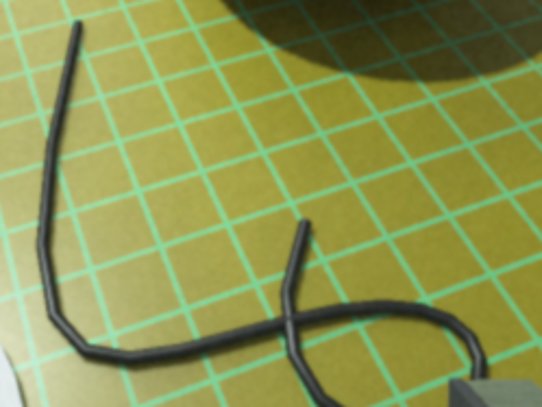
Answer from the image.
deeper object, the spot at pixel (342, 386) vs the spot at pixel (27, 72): The spot at pixel (27, 72)
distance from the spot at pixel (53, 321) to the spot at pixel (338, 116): 10.2 cm
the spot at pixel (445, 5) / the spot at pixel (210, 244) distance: 12.5 cm
